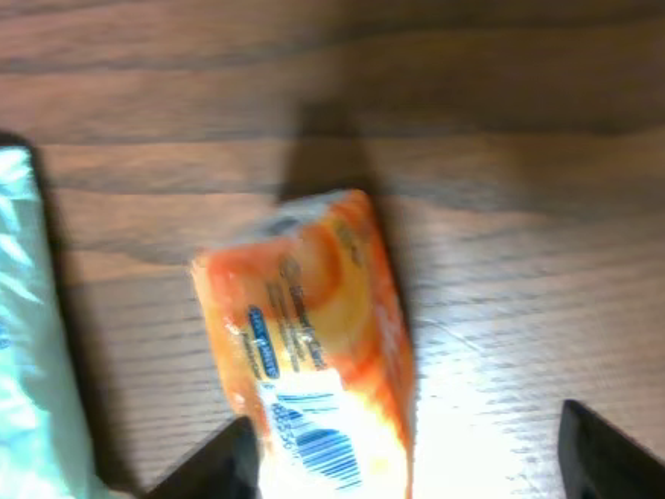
Once the picture is given a quarter turn to the right, is the teal packet seen at (9, 492) positioned higher or lower than the orange packet seen at (297, 291)? higher
If this image had been mistakenly mirrored left-to-right, on which side of the black barcode seen at (324, 446) would the teal packet seen at (9, 492) appear, right or left? right
